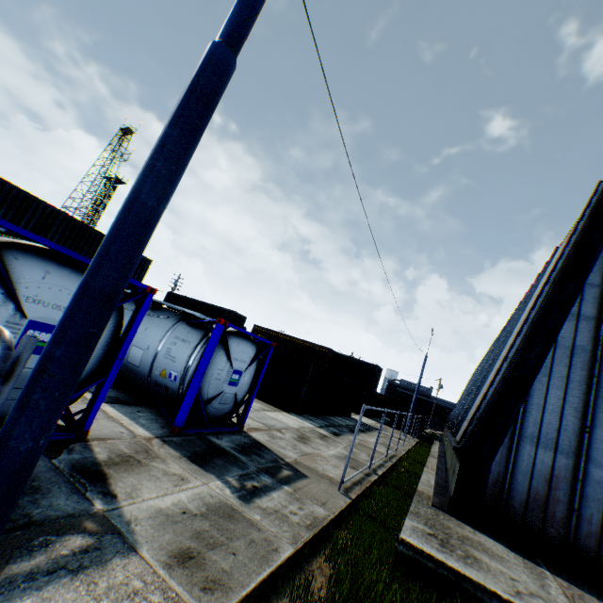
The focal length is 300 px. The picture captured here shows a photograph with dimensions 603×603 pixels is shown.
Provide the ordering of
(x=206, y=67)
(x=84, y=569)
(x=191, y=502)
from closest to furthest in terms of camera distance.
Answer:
1. (x=206, y=67)
2. (x=84, y=569)
3. (x=191, y=502)

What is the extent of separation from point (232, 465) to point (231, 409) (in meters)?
2.77

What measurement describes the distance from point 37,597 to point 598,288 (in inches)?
463

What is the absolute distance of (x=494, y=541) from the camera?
657 cm

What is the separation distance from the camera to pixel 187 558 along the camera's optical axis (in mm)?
3586

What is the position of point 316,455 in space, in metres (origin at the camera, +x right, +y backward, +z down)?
(0.49, -10.15, 5.19)

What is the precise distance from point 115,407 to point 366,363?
3280 cm

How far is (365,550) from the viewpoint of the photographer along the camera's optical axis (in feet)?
17.3

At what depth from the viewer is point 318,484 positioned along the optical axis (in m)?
7.56

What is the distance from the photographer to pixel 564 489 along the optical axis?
22.8ft

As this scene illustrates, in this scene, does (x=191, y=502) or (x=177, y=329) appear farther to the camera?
(x=177, y=329)

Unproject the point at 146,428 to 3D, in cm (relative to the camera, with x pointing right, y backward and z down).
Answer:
(-365, -709, 298)

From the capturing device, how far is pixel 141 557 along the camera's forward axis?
336 cm

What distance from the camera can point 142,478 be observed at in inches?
194

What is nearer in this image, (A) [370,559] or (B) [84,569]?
(B) [84,569]

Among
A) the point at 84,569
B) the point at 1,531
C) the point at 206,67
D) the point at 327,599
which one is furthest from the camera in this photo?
the point at 327,599

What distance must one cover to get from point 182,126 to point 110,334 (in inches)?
180

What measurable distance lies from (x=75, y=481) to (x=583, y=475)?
10077 millimetres

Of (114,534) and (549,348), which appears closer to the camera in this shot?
(114,534)

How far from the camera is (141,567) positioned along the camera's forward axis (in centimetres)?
322

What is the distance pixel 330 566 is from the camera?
4746mm

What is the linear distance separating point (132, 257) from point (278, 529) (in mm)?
4836

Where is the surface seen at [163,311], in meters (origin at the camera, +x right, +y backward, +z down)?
(-4.50, -9.82, 0.32)
